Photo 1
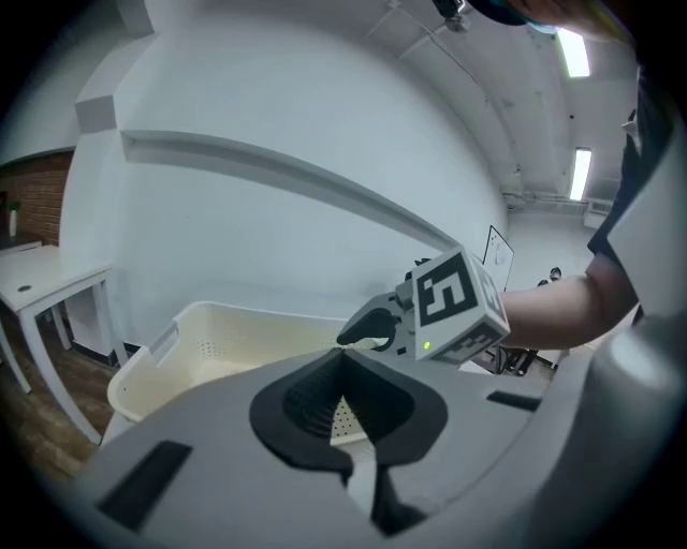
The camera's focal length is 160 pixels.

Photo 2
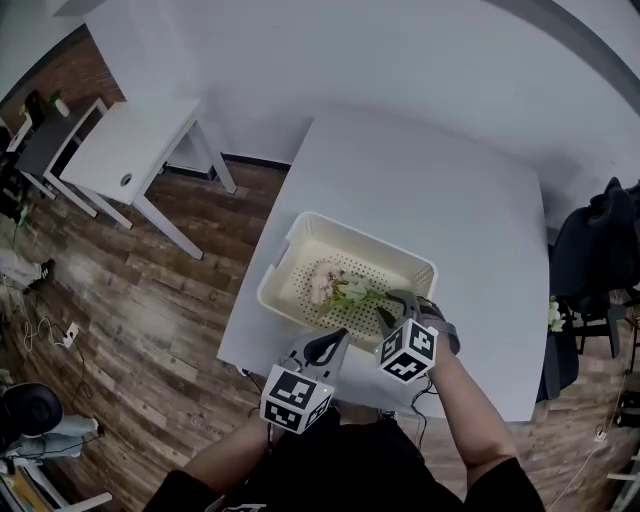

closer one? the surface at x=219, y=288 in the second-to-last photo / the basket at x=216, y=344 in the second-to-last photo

The basket at x=216, y=344 in the second-to-last photo is nearer.

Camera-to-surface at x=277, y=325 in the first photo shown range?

That's 32.0 cm.

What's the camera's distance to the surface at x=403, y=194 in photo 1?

Its depth is about 116.5 cm.

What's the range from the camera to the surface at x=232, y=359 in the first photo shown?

The depth is 28.9 cm.

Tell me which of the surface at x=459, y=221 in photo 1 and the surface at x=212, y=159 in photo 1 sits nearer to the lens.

Looks like the surface at x=212, y=159 in photo 1.

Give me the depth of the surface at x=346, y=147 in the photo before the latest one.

87.3 cm.

